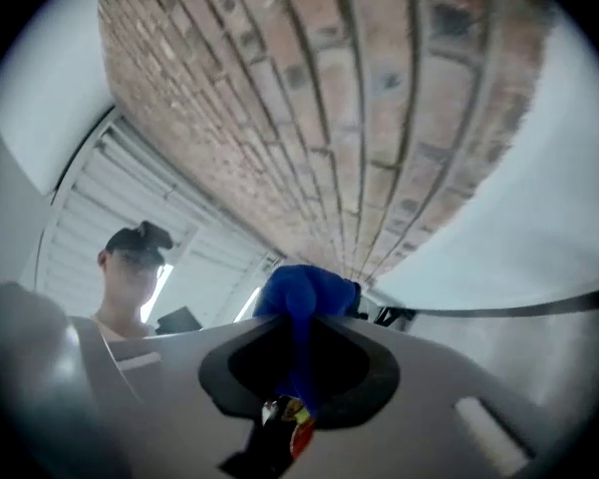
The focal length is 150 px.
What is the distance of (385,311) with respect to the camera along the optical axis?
3.778ft

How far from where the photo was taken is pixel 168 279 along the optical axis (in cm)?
169.7

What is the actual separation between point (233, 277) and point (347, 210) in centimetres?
342.0

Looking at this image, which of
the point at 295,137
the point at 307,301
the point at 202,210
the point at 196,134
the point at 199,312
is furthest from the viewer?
the point at 199,312

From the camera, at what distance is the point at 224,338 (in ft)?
0.213

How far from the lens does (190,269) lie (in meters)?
2.260

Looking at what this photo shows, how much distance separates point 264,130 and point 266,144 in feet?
0.144

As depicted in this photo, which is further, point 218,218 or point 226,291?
point 226,291

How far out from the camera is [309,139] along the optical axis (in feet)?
0.791

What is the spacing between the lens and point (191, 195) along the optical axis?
157.1 centimetres

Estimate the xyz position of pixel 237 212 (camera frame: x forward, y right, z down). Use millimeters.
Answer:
(1763, -758, -322)

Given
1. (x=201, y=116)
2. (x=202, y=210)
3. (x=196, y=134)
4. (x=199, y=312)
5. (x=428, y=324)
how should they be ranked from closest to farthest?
(x=201, y=116)
(x=196, y=134)
(x=428, y=324)
(x=202, y=210)
(x=199, y=312)

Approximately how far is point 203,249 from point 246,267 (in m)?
1.281

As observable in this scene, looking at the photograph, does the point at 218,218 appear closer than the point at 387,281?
No

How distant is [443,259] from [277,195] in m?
0.565

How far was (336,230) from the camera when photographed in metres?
0.550

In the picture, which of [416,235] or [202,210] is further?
[202,210]

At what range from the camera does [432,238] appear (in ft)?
0.847

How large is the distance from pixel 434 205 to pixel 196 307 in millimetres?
3661

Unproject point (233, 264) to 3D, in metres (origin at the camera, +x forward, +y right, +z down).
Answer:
(3.095, -1.421, 0.527)

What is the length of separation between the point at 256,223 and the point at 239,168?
115.4cm

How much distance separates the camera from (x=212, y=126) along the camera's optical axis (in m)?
0.348

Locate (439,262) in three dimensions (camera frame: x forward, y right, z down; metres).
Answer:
(0.287, 0.345, 0.057)
